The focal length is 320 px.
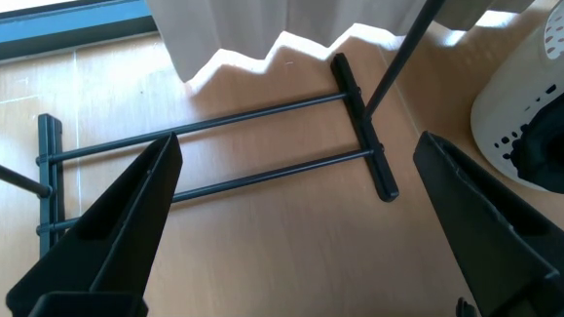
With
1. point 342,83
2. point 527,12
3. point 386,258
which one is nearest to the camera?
point 386,258

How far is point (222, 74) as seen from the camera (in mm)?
881

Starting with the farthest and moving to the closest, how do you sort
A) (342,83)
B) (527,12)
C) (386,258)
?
(527,12) > (342,83) > (386,258)

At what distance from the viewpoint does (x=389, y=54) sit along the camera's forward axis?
36.41 inches

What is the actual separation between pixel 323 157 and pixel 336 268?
0.263 meters

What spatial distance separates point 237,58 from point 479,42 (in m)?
0.727

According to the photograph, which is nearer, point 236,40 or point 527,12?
point 236,40

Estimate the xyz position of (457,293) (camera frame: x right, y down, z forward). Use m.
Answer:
(0.379, 0.291, 0.693)

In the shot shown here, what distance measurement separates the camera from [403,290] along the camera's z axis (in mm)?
693

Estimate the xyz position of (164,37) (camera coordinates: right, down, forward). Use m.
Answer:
(-0.245, -0.253, 0.661)

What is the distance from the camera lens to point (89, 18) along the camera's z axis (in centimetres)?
86.5

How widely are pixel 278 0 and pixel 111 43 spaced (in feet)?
1.662

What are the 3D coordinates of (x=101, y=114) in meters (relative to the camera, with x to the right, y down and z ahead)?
(-0.466, -0.114, 0.819)

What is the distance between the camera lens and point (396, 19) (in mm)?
861

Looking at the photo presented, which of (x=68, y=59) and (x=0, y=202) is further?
(x=68, y=59)

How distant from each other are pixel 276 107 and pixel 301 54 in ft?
0.659

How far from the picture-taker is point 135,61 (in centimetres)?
88.2

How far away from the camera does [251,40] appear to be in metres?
0.790

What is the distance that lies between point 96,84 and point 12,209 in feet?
1.192

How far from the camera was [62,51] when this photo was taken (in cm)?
88.7

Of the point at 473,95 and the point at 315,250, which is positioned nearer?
the point at 315,250

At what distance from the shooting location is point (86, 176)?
30.25 inches

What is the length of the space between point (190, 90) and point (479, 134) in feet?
2.458
